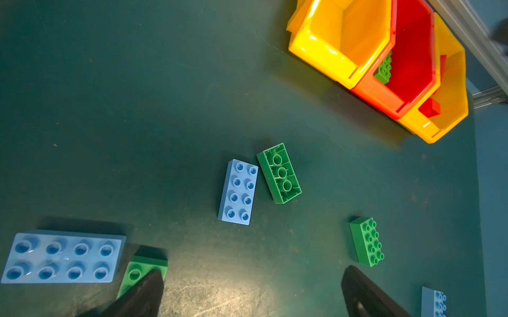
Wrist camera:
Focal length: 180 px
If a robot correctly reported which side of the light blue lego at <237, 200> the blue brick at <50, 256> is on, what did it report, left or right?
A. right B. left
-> B
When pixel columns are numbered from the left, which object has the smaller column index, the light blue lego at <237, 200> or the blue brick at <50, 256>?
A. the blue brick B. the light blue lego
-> A
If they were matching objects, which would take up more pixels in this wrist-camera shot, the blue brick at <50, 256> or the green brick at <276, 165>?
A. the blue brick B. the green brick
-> A
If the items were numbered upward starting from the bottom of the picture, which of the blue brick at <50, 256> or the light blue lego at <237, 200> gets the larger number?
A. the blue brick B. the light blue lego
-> B
